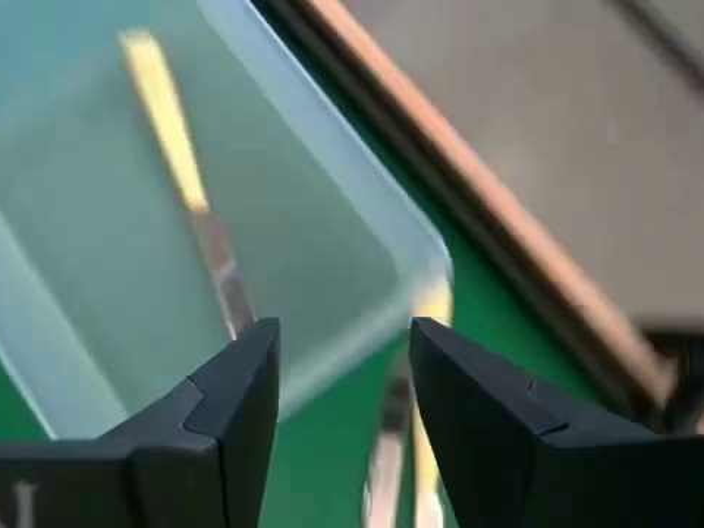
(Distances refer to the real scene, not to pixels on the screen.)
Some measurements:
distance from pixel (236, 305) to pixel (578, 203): 1.06 m
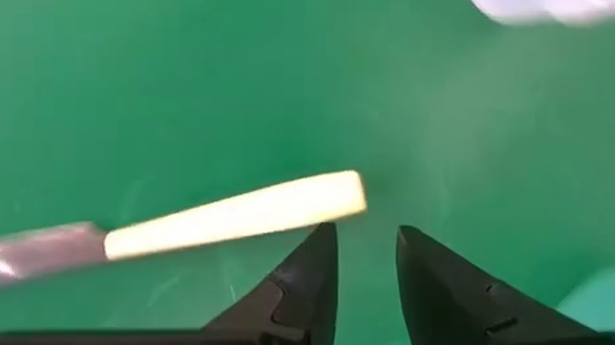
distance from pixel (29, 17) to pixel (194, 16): 0.07 m
